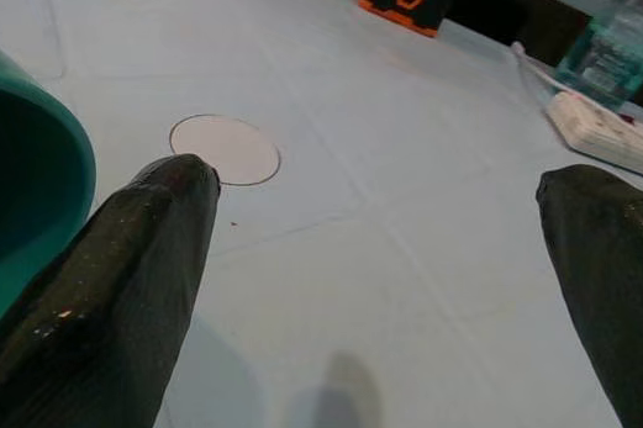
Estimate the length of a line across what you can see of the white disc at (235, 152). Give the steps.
Physical size ~ 4.9 cm
Opposite edges: (182, 119), (272, 176)
Apparent size = sqrt((272 - 182)**2 + (176 - 119)**2) = 107 px
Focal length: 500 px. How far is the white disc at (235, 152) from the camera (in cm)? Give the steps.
Depth = focal length * physical size / apparent size = 500 * 4.9 / 107 = 22.9 cm
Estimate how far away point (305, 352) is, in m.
0.154
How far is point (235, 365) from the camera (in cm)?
14.1
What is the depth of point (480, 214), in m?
0.256
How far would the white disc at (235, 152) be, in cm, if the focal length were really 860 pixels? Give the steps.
Depth = focal length * physical size / apparent size = 860 * 4.9 / 107 = 39.4 cm
